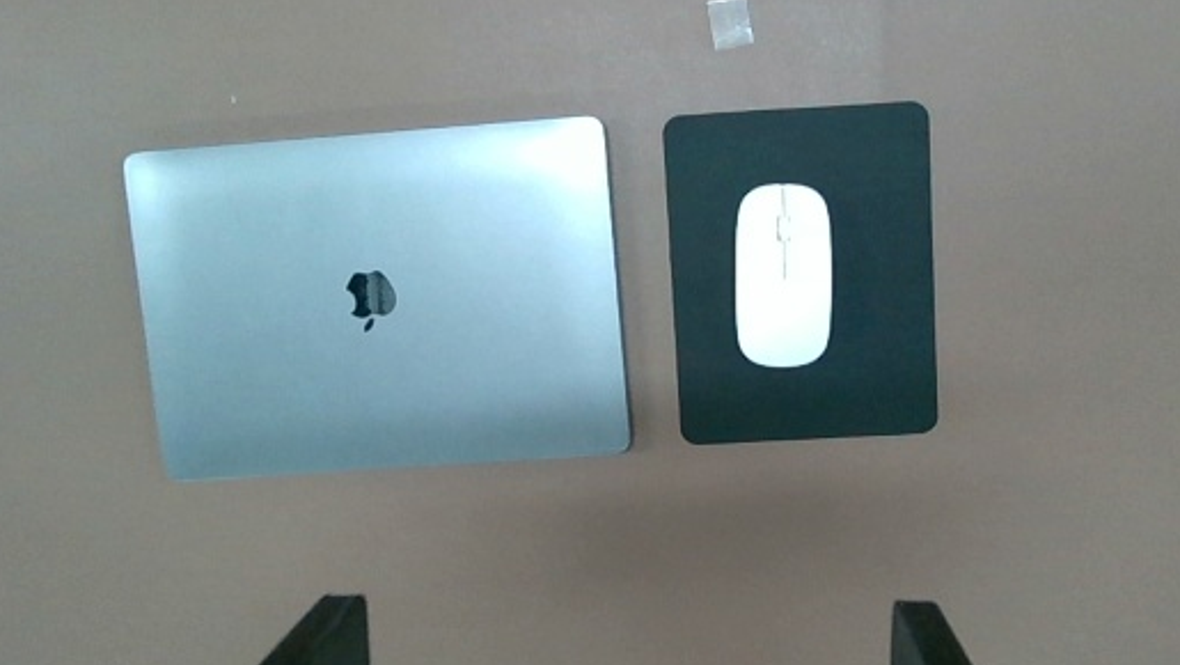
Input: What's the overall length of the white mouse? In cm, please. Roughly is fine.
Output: 11
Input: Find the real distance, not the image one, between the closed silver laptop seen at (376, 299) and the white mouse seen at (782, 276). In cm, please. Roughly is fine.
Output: 25
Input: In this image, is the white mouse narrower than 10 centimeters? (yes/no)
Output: yes
